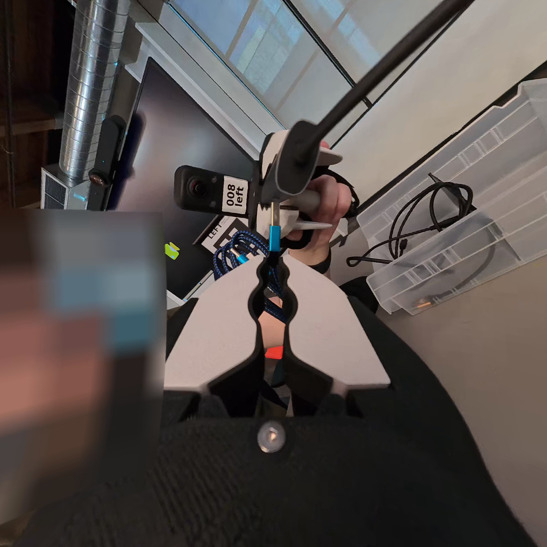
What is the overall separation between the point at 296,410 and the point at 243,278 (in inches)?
14.31

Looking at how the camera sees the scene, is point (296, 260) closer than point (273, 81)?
Yes

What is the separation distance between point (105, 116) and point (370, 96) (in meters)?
2.881

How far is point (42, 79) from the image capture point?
247.6cm

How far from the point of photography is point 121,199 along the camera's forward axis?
73.26 inches

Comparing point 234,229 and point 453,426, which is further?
point 234,229

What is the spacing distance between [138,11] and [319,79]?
5.768 feet

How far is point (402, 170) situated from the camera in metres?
2.457

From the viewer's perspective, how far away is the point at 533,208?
22.7 cm

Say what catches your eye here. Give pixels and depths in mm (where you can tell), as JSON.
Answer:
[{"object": "clear compartmented plastic tray", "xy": [470, 208]}, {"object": "USB plug", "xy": [274, 229], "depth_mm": 131}]

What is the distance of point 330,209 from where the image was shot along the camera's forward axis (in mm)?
237

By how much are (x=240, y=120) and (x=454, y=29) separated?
1.875 metres

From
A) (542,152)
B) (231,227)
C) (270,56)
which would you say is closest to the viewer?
(542,152)

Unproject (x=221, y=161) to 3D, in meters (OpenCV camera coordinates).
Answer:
(-0.309, -0.678, 1.429)

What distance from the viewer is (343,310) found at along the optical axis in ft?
0.293

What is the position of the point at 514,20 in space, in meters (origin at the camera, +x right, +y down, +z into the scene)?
(1.759, -1.851, 1.698)

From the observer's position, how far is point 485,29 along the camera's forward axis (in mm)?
1761

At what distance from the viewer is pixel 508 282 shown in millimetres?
268
